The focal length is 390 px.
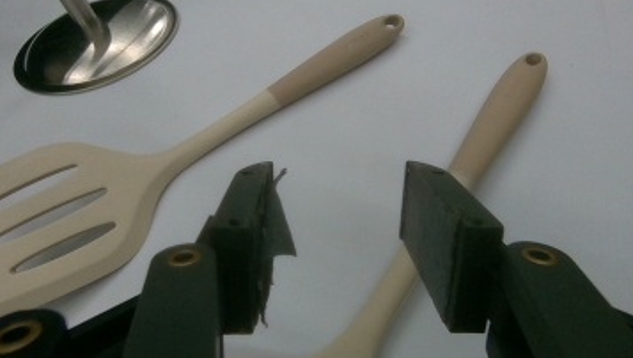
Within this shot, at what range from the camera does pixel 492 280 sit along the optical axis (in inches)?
2.93

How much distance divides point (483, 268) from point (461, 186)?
20mm

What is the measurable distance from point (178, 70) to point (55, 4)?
21.1cm

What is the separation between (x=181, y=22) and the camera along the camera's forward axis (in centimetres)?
33.9

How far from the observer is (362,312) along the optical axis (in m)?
0.165

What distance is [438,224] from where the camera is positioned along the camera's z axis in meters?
0.082

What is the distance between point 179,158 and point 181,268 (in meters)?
0.181

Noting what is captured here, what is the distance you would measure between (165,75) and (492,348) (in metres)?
0.291

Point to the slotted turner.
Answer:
[62, 211]

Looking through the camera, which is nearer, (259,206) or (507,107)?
(259,206)

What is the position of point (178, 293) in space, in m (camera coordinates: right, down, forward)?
(-0.022, 0.018, 0.061)

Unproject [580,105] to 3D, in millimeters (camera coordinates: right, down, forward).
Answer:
(157, -44, 232)

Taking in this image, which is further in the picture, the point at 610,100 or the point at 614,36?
the point at 614,36

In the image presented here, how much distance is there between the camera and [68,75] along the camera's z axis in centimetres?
30.2

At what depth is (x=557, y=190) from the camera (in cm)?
20.1

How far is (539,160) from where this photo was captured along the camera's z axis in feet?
0.697

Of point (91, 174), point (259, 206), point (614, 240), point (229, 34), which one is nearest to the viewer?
point (259, 206)

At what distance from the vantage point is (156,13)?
341mm
